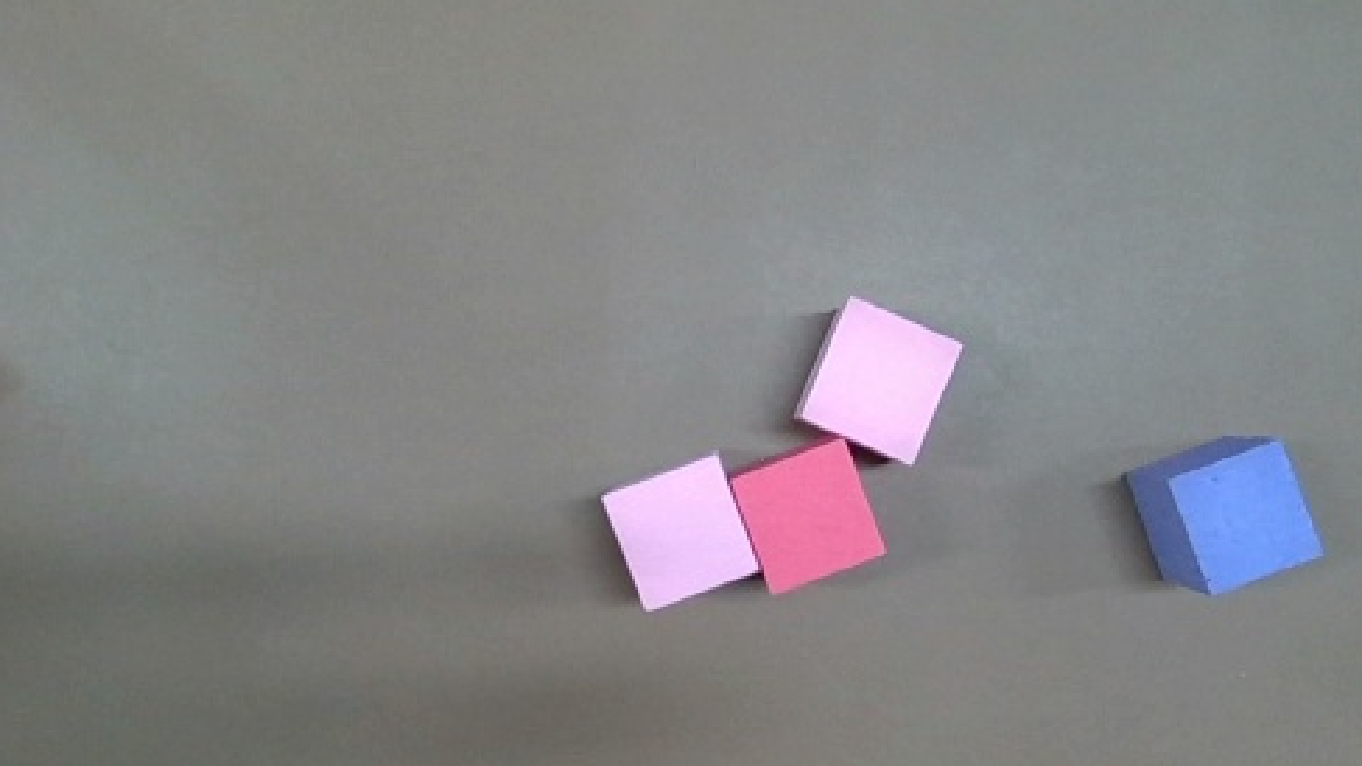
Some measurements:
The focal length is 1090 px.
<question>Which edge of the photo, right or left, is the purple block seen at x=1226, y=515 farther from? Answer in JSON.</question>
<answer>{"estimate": "left"}</answer>
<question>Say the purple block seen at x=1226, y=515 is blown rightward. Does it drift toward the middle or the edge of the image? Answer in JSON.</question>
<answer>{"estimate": "the edge"}</answer>
